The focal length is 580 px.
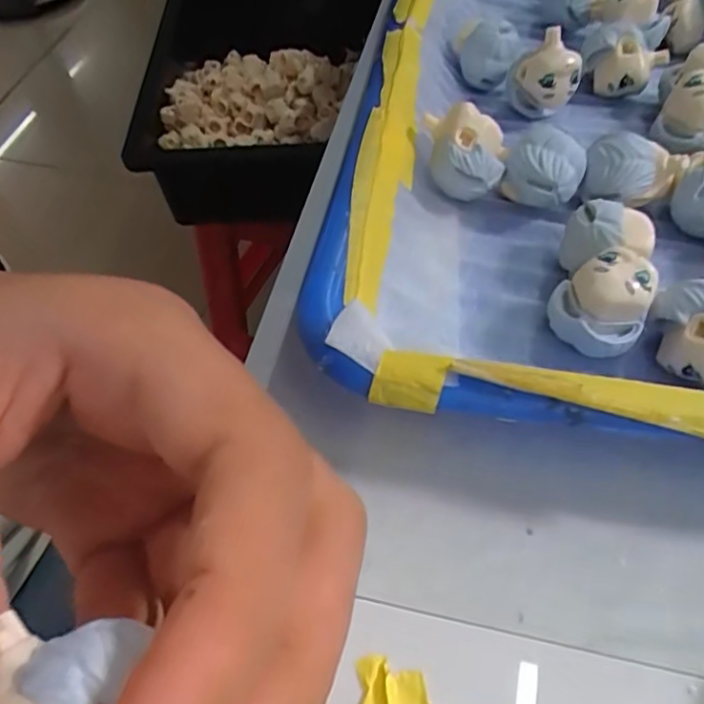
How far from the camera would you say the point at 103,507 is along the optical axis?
0.376 feet

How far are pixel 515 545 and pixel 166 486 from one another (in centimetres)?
8.2

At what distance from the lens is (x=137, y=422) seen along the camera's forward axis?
93mm

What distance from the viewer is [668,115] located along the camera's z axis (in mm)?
198

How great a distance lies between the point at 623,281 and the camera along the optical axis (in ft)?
0.484

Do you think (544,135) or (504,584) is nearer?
(504,584)

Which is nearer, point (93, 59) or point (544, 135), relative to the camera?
point (544, 135)

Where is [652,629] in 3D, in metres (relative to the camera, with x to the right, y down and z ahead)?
(0.066, 0.061, 0.128)

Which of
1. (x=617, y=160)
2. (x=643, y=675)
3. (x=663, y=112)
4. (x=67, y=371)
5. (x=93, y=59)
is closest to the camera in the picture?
(x=67, y=371)

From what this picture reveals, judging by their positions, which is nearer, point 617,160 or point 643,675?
point 643,675

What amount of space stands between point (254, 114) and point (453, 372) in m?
0.441

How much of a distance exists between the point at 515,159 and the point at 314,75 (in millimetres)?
383

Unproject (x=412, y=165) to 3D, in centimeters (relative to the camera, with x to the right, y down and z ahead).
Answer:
(2.0, -6.1, 19.0)

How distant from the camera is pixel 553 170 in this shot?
0.571ft

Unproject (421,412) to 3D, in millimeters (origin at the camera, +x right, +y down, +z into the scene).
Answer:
(16, 14, 132)

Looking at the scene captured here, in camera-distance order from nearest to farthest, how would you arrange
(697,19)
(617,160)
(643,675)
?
(643,675), (617,160), (697,19)

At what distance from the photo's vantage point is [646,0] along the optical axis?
22.6cm

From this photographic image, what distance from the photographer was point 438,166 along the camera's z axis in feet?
0.616

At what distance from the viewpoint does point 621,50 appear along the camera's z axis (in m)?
0.213

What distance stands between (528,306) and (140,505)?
120mm

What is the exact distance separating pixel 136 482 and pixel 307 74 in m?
0.485

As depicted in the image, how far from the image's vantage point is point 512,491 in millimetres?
143

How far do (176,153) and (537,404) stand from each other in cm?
44.3
